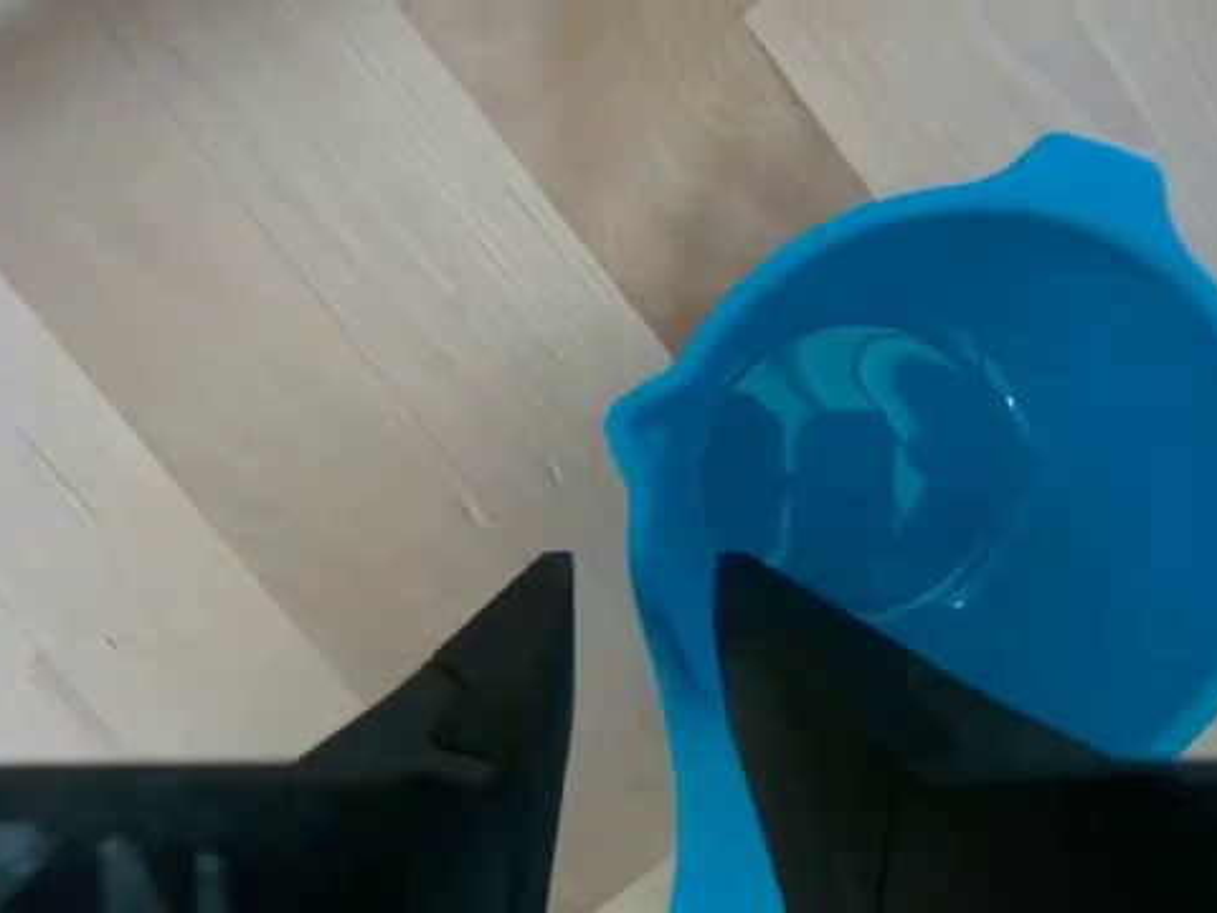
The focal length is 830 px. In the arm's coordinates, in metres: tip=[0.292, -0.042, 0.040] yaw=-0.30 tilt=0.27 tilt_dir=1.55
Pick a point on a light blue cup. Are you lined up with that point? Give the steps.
Light blue cup: pixel (990, 483)
Where the gripper would land: (658, 595)
Offset right in the picture ≈ 0.063 m
Offset up in the picture ≈ 0.010 m
Picture right, in the arm's axes = (cos(yaw), sin(yaw)) = (cos(-0.30), sin(-0.30)) = (0.955, -0.296)
Picture up, in the arm's axes = (-sin(yaw), cos(yaw)) = (0.296, 0.955)
Move = offset right × picture right + offset up × picture up = 0.063 × (0.955, -0.296) + 0.010 × (0.296, 0.955) = (0.063, -0.009) m
Target = tip + move = (0.292, -0.042) + (0.063, -0.009) = (0.355, -0.051) m
Length of the move = √(0.063² + (-0.009)²) = 0.064 m
Lined up (within 0.02 m)? 0.064 ≥ 0.02, so no
